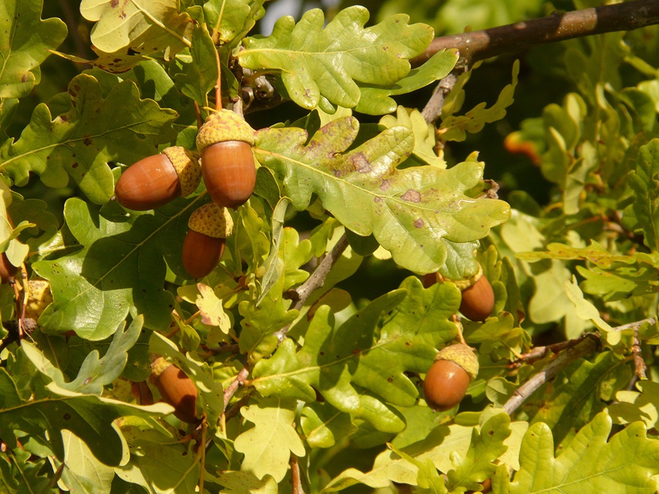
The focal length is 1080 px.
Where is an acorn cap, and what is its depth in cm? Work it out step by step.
Position in the image: (223, 130)
Edge pixels: (197, 134), (250, 127)
Apparent span = √((250 - 197)² + (134 - 127)²) = 53 px
Actual span ≈ 1.7 cm
Distance from the camera = focal length · actual span / apparent span = 1080 · 1.7 / 53 = 34.6 cm
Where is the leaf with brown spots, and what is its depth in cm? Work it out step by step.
Position in the image: (381, 190)
Edge pixels: (257, 138), (488, 231)
Apparent span = √((488 - 257)² + (231 - 138)²) = 249 px
Actual span ≈ 8.4 cm
Distance from the camera = focal length · actual span / apparent span = 1080 · 8.4 / 249 = 36.4 cm
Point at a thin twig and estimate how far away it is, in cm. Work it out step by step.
Position in the image: (552, 370)
Edge pixels: (503, 409), (598, 332)
Apparent span = √((598 - 503)² + (409 - 332)²) = 122 px
Actual span ≈ 4.9 cm
Distance from the camera = focal length · actual span / apparent span = 1080 · 4.9 / 122 = 43.4 cm
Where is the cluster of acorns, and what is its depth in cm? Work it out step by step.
Position in the image: (186, 177)
Edge pixels: (183, 265), (236, 114)
Apparent span = √((236 - 183)² + (265 - 114)²) = 160 px
Actual span ≈ 5.2 cm
Distance from the camera = focal length · actual span / apparent span = 1080 · 5.2 / 160 = 35.1 cm
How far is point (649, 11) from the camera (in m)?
0.466
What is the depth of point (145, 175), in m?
0.353
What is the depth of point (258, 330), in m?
0.379
